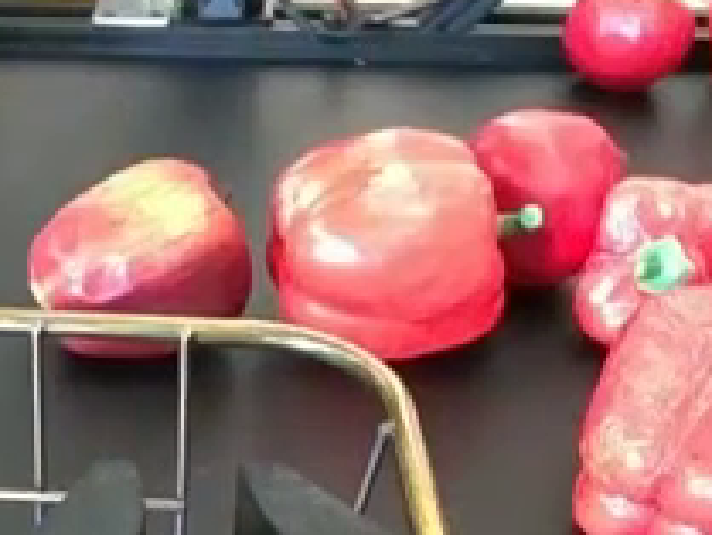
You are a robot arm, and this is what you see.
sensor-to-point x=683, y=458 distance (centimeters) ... 31.8
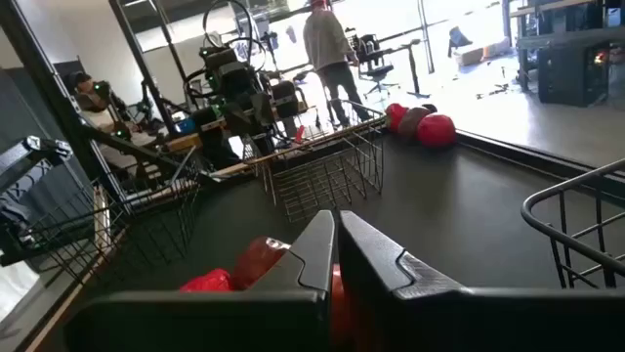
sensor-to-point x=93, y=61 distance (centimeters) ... 256.7
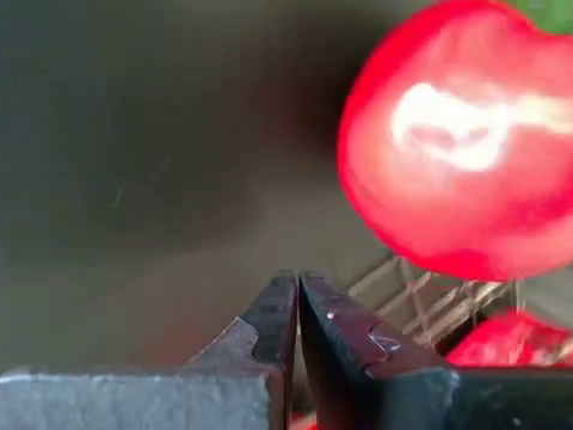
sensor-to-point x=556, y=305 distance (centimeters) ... 25.7
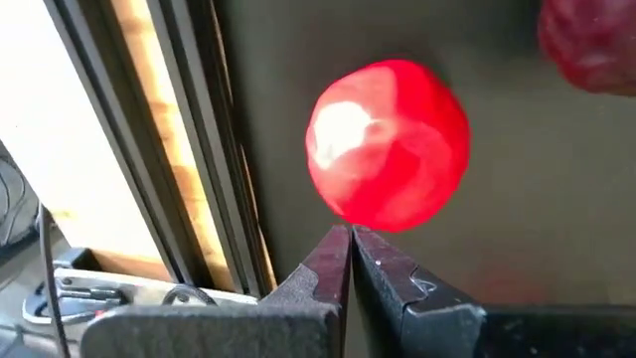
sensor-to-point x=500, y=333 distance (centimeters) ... 3.5
